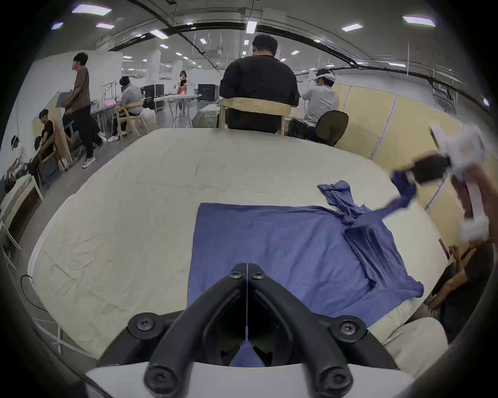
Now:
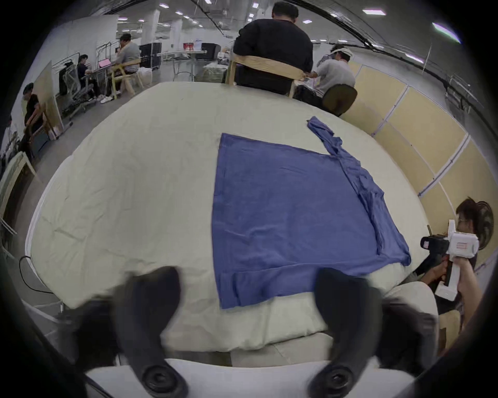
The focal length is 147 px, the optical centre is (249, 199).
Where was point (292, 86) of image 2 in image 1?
[283, 122]
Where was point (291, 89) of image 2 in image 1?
[282, 125]
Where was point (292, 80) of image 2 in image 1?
[281, 116]
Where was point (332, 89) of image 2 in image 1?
[323, 118]
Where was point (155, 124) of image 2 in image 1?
[142, 178]
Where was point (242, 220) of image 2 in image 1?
[206, 281]
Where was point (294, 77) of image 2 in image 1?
[282, 114]
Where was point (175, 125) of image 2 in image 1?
[159, 179]
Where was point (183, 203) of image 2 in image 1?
[155, 262]
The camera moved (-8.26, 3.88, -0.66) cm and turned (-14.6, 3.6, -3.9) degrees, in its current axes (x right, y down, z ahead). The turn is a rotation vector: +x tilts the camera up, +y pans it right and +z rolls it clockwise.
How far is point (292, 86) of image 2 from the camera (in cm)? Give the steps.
In image 1: (283, 122)
Lens distortion: too large to triangulate
Estimated depth ≈ 93.2 cm
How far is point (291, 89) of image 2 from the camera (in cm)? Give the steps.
In image 1: (282, 125)
Lens distortion: too large to triangulate
Estimated depth ≈ 96.1 cm
